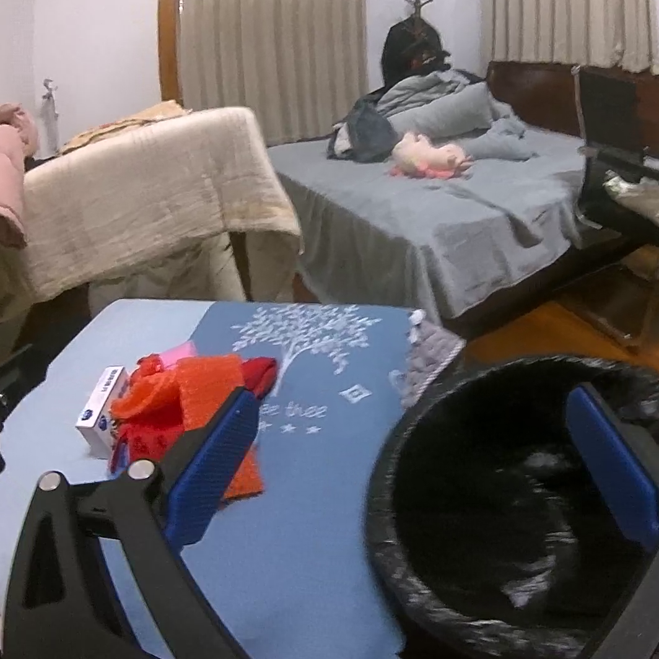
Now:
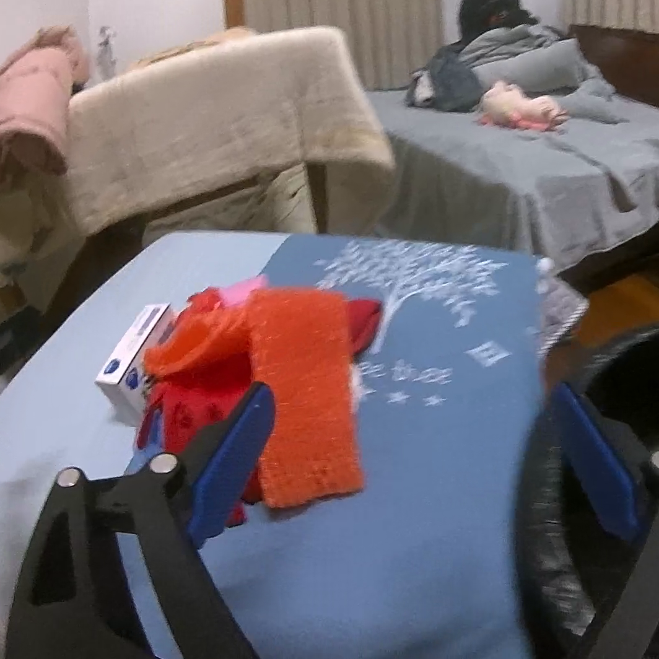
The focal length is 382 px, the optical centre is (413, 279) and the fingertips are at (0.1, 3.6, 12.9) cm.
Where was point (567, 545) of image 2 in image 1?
[393, 526]
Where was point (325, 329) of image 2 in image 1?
[227, 383]
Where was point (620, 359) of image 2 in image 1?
[459, 393]
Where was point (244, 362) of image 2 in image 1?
[177, 406]
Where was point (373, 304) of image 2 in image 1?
[270, 361]
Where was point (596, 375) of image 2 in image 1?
[434, 407]
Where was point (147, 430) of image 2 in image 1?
[116, 459]
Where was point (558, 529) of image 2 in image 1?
[388, 515]
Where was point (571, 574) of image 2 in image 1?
[396, 545]
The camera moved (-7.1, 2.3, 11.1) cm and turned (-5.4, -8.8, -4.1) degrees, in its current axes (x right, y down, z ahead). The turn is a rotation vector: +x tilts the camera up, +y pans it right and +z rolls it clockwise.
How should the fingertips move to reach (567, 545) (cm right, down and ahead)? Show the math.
Match in image 1: (393, 526)
Lens distortion: too large to triangulate
Depth by eye ≈ 15.7 cm
Right of the camera ≈ 8.3 cm
Down from the camera ≈ 14.5 cm
From the fingertips = (right, down, depth) - fingertips = (8.3, 14.5, 15.7) - (0.1, 3.6, 12.9) = (8.2, 10.9, 2.8) cm
Is that point where the fingertips would close? no
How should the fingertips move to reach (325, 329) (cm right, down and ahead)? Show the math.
Match in image 1: (227, 383)
Lens distortion: too large to triangulate
Depth by eye ≈ 23.1 cm
Right of the camera ≈ -5.5 cm
Down from the camera ≈ 3.1 cm
From the fingertips = (right, down, depth) - fingertips = (-5.5, 3.1, 23.1) - (0.1, 3.6, 12.9) = (-5.6, -0.5, 10.2) cm
Is that point where the fingertips would close? no
